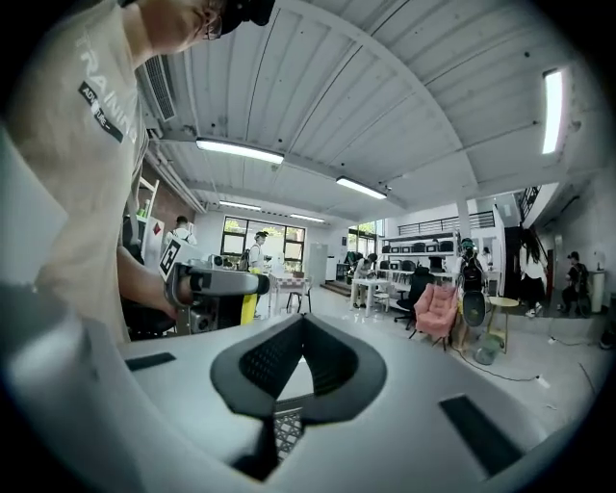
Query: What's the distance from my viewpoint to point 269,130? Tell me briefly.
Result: The distance from the camera to point 269,130 is 169.5 cm.
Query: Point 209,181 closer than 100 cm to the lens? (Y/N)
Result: N
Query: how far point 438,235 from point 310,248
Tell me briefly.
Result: The estimated distance from point 310,248 to point 438,235 is 430.4 cm.
